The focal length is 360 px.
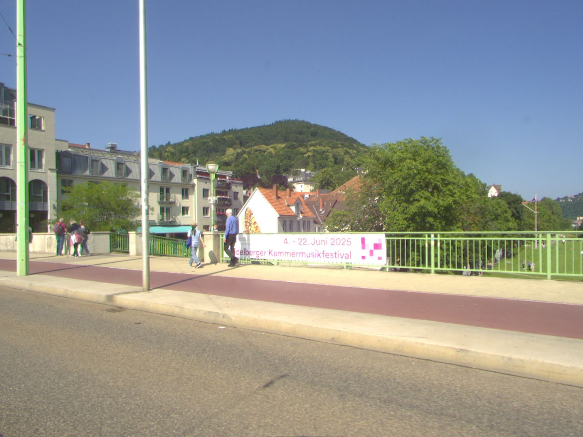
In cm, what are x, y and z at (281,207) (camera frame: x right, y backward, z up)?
(-146, -5253, 152)

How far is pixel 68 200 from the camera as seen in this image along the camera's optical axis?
1464 inches

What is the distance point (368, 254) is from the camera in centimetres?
1000

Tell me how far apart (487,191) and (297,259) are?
152 ft

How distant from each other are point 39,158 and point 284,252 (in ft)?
134

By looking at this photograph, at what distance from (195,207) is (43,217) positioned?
19358 mm

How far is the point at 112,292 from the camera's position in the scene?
7.73m

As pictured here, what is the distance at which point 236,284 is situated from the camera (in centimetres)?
821

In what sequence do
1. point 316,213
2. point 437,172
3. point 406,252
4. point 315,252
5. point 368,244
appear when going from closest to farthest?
1. point 368,244
2. point 315,252
3. point 437,172
4. point 406,252
5. point 316,213

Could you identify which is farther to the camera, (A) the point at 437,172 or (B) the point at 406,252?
(B) the point at 406,252

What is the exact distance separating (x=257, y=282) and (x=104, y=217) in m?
34.7

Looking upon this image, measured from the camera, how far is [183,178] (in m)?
54.5

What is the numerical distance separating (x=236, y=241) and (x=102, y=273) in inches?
160

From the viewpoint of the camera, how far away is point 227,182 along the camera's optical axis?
60.6 m

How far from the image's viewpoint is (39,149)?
1592 inches

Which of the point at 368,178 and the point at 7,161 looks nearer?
the point at 368,178

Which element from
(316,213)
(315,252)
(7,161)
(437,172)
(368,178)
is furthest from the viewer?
(316,213)

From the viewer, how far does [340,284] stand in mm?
8058

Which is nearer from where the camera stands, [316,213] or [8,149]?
[8,149]

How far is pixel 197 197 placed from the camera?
5524cm

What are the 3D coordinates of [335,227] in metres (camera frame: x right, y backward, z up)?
(4.16, -33.64, -0.80)

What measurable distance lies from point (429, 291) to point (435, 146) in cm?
2653

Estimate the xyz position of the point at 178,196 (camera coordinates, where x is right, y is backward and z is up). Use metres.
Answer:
(-16.79, -53.83, 3.17)
